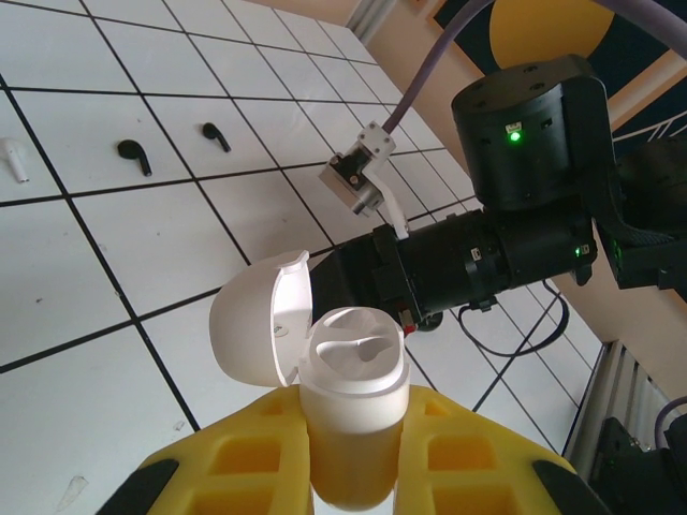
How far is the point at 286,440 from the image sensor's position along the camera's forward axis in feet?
0.228

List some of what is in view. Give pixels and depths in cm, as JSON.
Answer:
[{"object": "charging case", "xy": [354, 370], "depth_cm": 7.8}]

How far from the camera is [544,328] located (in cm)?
56.8

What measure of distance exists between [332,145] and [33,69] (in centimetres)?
29.6

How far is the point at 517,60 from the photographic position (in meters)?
0.683

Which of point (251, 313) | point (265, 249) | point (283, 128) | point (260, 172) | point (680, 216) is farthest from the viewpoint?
point (283, 128)

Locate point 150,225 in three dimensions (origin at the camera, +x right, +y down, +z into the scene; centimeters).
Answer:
(-13.9, -2.5, 30.8)

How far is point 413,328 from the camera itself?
250 mm

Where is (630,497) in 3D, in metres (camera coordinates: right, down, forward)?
(0.283, 0.232, 0.411)

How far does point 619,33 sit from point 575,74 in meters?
0.547

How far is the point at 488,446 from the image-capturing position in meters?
0.071

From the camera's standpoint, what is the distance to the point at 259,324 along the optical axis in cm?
8.4

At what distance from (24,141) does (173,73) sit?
6.85 inches

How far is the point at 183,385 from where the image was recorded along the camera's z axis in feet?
0.849

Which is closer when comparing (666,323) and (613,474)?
(613,474)

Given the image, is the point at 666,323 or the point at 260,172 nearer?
the point at 260,172

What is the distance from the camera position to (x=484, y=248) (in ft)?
0.824

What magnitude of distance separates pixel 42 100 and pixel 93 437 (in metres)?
0.251
